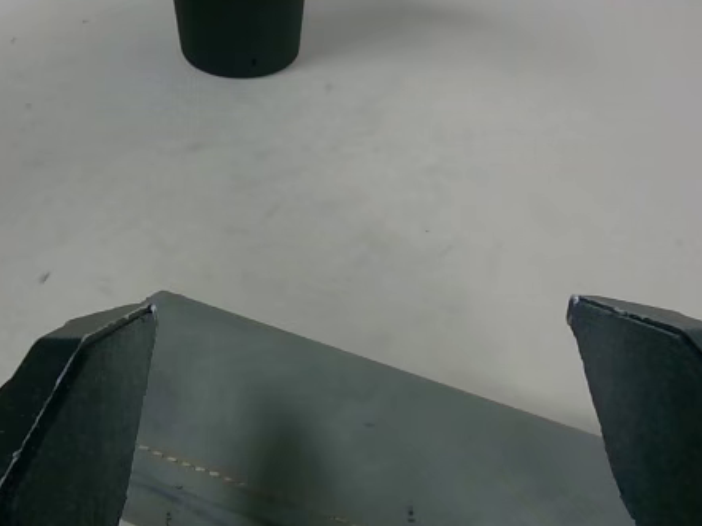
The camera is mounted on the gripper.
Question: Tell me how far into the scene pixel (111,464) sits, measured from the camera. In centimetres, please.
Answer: 8.2 centimetres.

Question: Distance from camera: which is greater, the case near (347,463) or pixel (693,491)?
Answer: The case near (347,463).

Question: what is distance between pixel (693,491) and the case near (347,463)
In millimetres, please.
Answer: 73 millimetres.

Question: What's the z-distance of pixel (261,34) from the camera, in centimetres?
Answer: 27.3 centimetres.

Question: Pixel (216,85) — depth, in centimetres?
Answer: 27.5 centimetres.

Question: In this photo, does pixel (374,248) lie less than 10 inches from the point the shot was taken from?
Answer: Yes.

